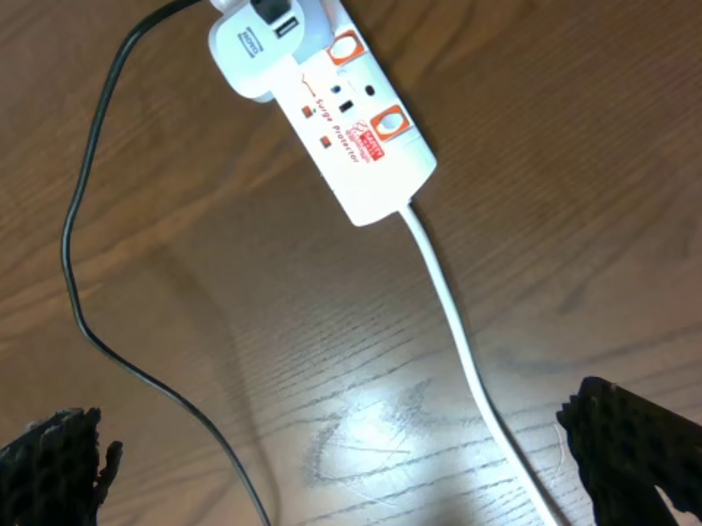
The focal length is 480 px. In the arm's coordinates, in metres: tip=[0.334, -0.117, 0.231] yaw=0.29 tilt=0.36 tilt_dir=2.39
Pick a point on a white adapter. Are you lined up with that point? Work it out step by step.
White adapter: pixel (288, 48)
Where the gripper would land: (382, 272)
Error right in the picture: about -0.049 m
Error up in the picture: about 0.132 m
Picture right, in the arm's axes = (cos(yaw), sin(yaw)) = (cos(0.29), sin(0.29)) = (0.958, 0.286)
Picture up, in the arm's axes = (-sin(yaw), cos(yaw)) = (-0.286, 0.958)
Move = error right * picture right + error up * picture up = -0.049 * (0.958, 0.286) + 0.132 * (-0.286, 0.958) = (-0.085, 0.112) m
New position = tip + move = (0.334, -0.117) + (-0.085, 0.112) = (0.249, -0.005) m
Distance to move = sqrt((-0.085)^2 + 0.112^2) = 0.141 m
Lined up (within 0.02 m)? 0.141 >= 0.02, so no
